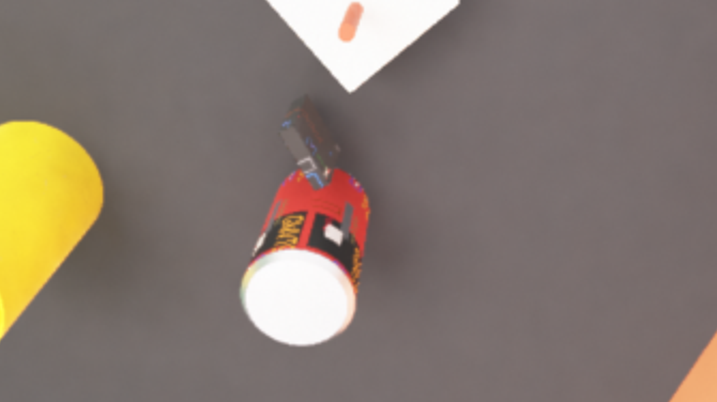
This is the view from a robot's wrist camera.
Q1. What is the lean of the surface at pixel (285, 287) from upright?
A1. 90 deg

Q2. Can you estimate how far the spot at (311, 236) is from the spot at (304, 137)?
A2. 2.5 inches

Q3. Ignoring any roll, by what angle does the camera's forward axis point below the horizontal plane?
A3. 63 deg

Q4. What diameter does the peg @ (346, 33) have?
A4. 0.4 inches

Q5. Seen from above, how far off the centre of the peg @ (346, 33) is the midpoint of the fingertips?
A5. 1.2 inches

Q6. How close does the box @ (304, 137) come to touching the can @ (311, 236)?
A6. 0.2 inches

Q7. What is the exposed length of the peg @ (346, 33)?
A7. 2.0 inches

